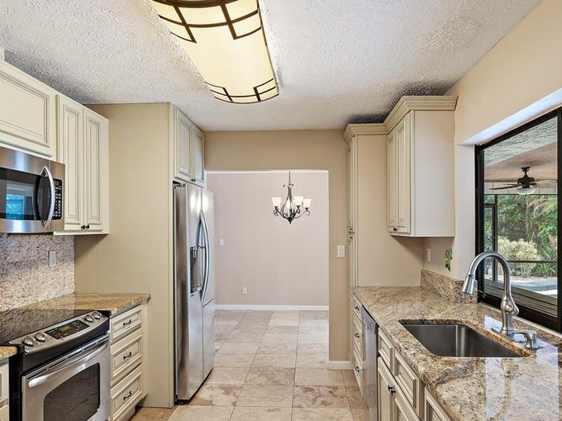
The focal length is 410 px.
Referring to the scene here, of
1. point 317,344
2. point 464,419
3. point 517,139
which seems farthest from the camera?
point 317,344

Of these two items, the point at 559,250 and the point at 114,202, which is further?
the point at 114,202

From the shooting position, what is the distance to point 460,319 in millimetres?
2253

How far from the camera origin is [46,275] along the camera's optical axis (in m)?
2.93

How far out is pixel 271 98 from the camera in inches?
117

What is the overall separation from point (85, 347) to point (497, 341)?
6.79 ft

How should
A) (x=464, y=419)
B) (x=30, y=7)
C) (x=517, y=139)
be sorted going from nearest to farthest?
(x=464, y=419), (x=30, y=7), (x=517, y=139)

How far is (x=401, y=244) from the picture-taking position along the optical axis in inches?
141

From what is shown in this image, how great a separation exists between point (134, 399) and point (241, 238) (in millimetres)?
4020

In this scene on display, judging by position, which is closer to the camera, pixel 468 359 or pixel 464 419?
pixel 464 419

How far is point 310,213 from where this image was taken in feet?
22.1

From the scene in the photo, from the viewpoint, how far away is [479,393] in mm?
1211

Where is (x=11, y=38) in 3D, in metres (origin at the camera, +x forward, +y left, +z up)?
(2.14, 1.36, 0.87)

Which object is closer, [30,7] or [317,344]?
[30,7]

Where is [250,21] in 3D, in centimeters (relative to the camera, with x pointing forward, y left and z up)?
(178, 13, 80)

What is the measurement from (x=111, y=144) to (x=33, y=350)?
1.86 m

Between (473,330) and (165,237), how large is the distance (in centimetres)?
220

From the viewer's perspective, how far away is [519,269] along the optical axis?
8.40 feet

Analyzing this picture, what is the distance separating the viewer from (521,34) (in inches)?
76.8

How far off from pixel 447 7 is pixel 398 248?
7.13ft

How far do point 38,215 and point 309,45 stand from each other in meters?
1.72

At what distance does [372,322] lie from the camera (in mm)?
2503

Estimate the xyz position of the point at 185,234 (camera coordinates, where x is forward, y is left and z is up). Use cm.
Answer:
(316, 73, -19)
